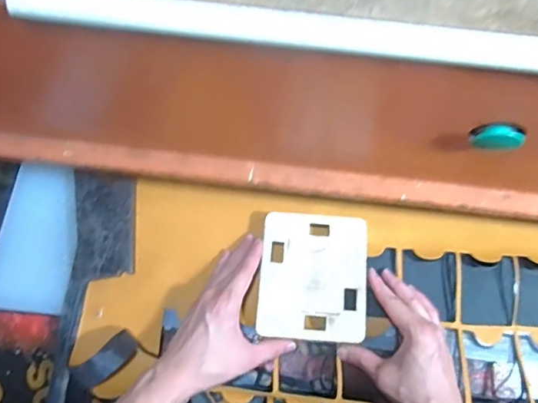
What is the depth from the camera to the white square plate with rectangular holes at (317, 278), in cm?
55.9
